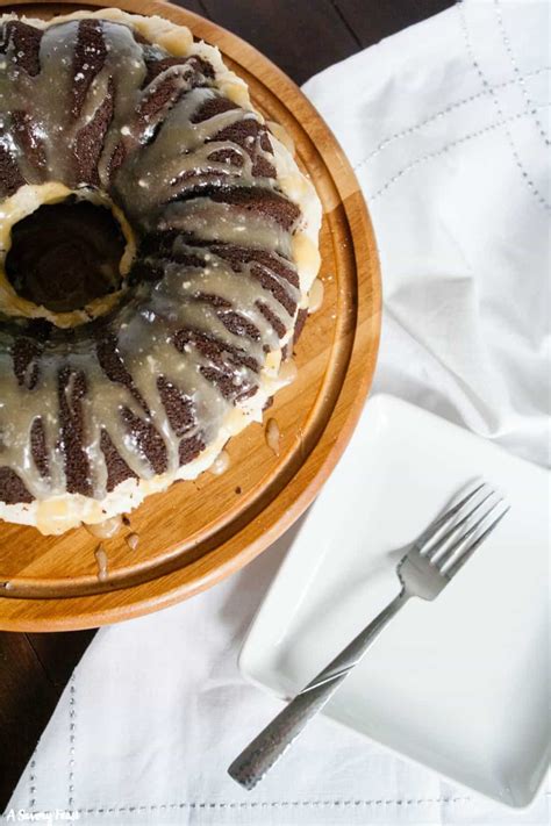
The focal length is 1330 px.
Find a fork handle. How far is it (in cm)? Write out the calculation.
Position in the image: (307, 704)
Endpoints: (237, 781), (405, 593)
Size in pixels = √((405 - 237)² + (781 - 593)²) = 252 px
True size ≈ 12.0 cm
Distance from the camera = focal length × true size / size in pixels = 1330 × 12.0 / 252 = 63.3 cm
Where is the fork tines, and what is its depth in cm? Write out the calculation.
Position in the image: (462, 530)
Endpoints: (431, 561), (496, 494)
Size in pixels = √((496 - 431)² + (561 - 494)²) = 93 px
True size ≈ 4.6 cm
Distance from the camera = focal length × true size / size in pixels = 1330 × 4.6 / 93 = 65.8 cm
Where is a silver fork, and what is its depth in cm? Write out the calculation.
Position in the image: (414, 581)
Endpoints: (237, 781), (493, 493)
Size in pixels = √((493 - 237)² + (781 - 493)²) = 385 px
True size ≈ 18.9 cm
Distance from the camera = focal length × true size / size in pixels = 1330 × 18.9 / 385 = 65.3 cm
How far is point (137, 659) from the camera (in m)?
0.664
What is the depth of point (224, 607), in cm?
66.7
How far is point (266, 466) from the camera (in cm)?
62.9
